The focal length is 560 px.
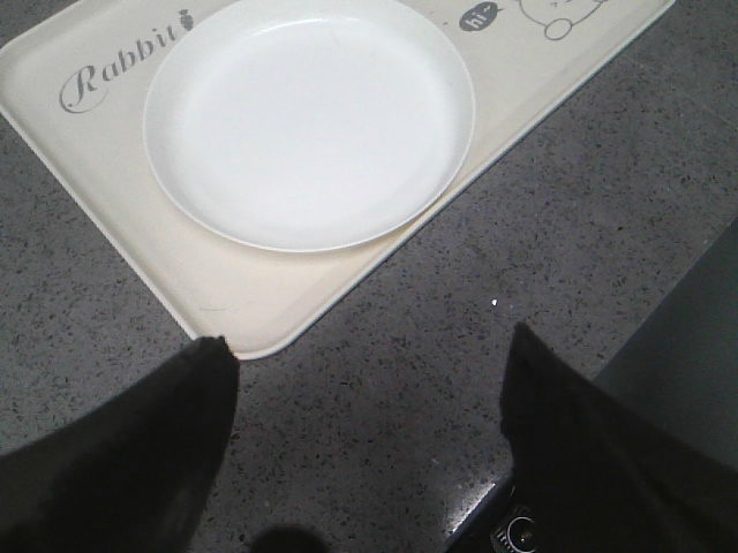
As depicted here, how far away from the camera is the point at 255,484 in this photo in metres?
0.253

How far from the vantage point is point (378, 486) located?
252 mm

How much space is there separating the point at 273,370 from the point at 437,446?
8.5 centimetres

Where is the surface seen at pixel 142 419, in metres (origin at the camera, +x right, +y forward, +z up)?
(-0.032, 0.080, -0.024)

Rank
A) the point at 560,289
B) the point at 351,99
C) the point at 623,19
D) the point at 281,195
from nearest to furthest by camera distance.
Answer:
the point at 560,289
the point at 281,195
the point at 351,99
the point at 623,19

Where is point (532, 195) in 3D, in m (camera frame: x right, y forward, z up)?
(0.090, 0.315, 0.031)

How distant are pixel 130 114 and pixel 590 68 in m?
0.280

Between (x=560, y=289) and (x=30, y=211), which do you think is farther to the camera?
(x=30, y=211)

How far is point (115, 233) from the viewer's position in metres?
0.304

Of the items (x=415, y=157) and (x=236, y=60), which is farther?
(x=236, y=60)

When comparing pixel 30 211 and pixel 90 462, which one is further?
pixel 30 211

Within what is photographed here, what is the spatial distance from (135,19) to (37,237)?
163 mm

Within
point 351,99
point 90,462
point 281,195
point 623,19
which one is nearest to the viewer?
point 90,462

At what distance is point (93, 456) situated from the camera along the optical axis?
71 millimetres

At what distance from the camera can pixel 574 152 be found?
0.326 metres

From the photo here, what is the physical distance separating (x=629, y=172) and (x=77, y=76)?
0.337 m

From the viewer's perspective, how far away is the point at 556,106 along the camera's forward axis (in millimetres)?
336

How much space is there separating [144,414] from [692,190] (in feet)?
1.043

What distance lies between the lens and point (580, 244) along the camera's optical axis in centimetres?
30.1

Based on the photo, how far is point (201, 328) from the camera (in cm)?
28.3

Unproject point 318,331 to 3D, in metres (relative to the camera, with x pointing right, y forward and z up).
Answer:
(-0.026, 0.283, -0.040)

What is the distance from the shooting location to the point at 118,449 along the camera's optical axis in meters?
0.075

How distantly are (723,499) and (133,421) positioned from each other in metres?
0.074
